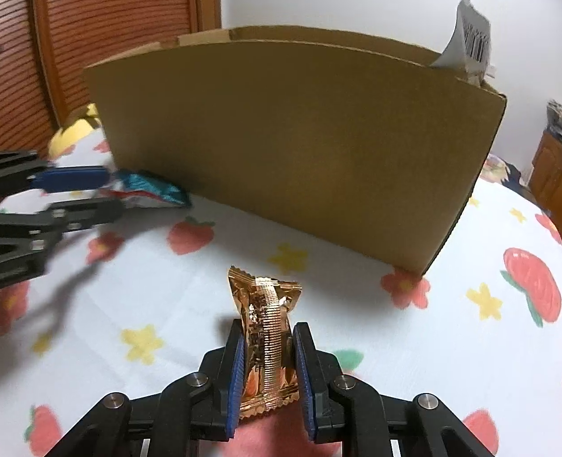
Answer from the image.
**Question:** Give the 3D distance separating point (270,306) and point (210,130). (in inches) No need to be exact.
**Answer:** approx 5 in

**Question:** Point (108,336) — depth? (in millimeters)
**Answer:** Depth: 127 mm.

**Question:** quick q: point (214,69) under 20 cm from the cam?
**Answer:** Yes

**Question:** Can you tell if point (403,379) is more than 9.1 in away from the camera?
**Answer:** No

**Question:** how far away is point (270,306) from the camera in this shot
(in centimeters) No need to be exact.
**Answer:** Roughly 11 cm.

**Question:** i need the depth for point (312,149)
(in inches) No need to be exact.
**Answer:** About 5 in from the camera.

